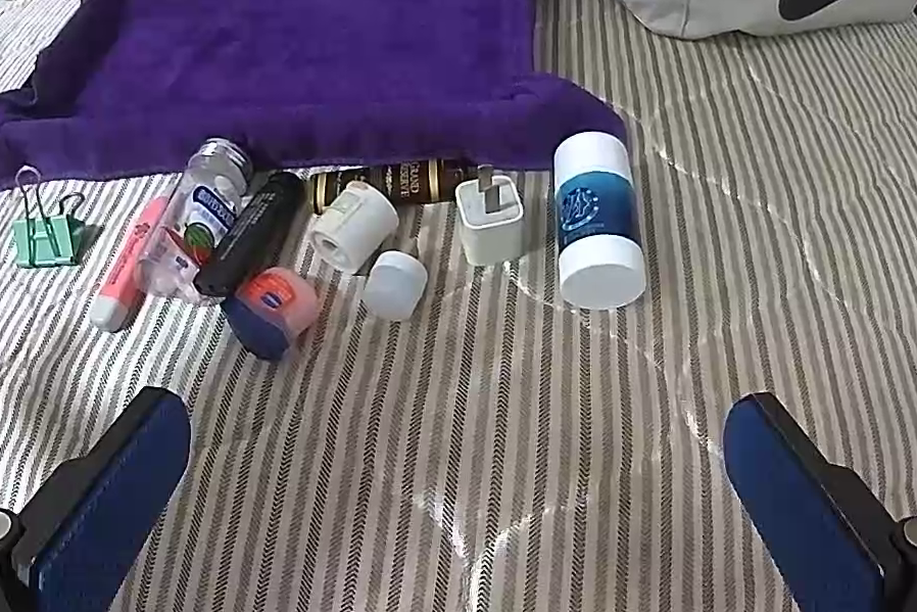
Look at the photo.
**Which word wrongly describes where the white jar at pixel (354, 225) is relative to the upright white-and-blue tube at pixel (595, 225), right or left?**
Right

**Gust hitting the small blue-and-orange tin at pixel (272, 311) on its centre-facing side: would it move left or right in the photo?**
Left

